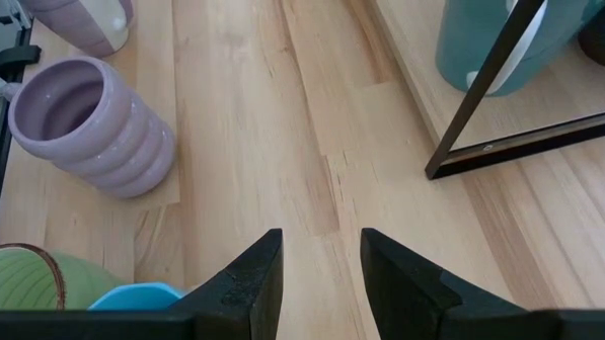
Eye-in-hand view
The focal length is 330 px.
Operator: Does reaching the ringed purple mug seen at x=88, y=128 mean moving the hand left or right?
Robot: Left
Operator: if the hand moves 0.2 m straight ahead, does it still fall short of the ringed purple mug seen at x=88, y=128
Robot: No
